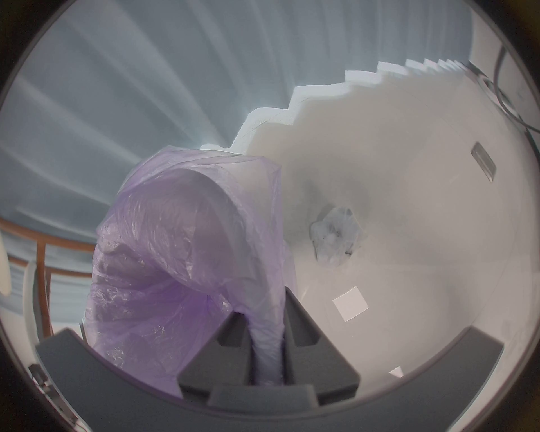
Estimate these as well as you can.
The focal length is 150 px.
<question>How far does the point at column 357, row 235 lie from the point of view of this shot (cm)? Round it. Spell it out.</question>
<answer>seventeen centimetres</answer>
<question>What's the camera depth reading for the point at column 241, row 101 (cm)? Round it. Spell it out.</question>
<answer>thirty-seven centimetres</answer>
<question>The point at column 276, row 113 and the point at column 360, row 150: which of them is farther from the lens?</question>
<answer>the point at column 276, row 113</answer>
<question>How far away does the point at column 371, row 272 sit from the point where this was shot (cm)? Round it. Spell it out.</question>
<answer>twenty-three centimetres</answer>
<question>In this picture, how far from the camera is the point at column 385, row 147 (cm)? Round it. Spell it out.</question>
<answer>twenty-seven centimetres</answer>
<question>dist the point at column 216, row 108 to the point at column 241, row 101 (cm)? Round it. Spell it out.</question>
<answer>eleven centimetres</answer>
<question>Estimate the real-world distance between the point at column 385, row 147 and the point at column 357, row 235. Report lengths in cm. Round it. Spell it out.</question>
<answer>twenty-seven centimetres</answer>
